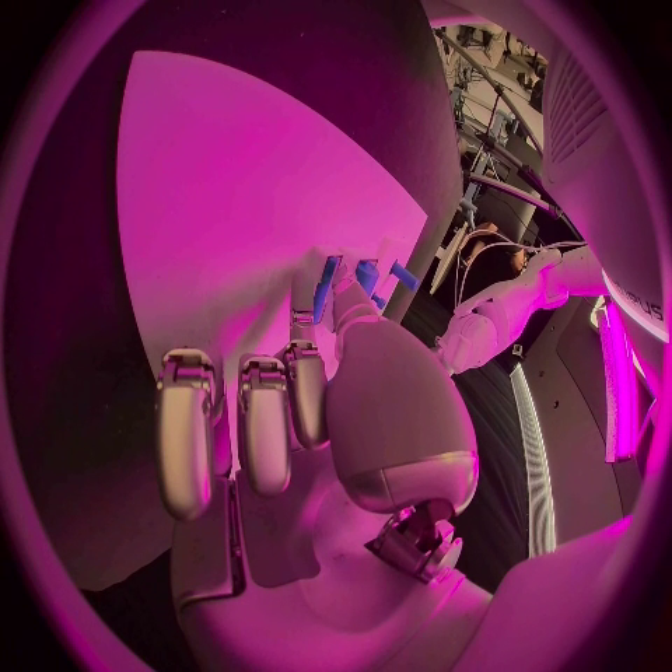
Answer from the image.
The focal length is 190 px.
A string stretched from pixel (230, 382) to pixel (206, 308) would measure 6.3 centimetres.
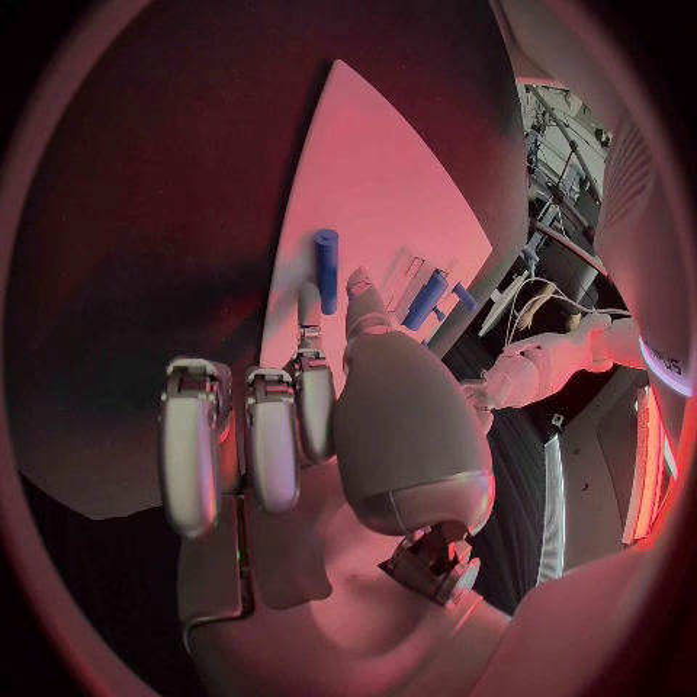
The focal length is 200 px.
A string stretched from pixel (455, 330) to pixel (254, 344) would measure 60.9 centimetres.
